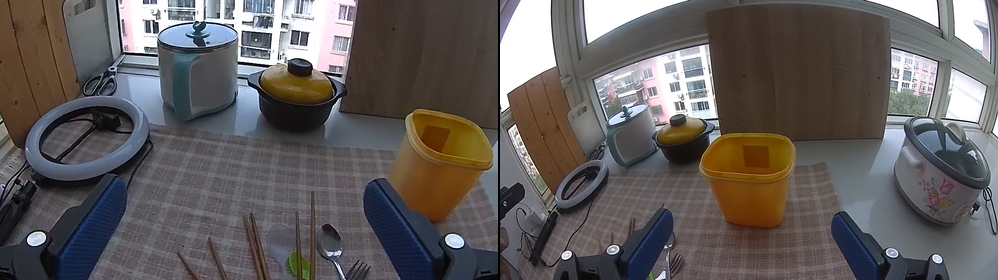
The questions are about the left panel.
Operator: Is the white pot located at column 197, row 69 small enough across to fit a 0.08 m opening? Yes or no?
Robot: No.
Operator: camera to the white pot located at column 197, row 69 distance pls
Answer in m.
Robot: Around 0.516 m.
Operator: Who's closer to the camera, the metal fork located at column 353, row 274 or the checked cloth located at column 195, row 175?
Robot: The metal fork.
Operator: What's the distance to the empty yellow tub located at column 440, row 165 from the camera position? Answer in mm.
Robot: Around 296 mm.
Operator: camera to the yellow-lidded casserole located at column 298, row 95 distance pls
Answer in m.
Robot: Around 0.519 m.
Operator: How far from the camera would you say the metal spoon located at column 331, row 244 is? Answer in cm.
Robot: Around 33.9 cm.
